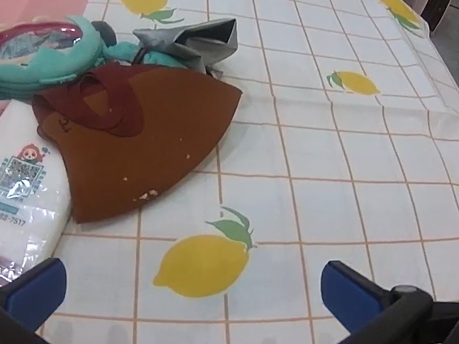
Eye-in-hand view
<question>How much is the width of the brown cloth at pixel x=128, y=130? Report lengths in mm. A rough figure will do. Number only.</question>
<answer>124</answer>
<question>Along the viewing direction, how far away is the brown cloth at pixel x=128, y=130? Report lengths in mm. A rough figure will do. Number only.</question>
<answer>248</answer>
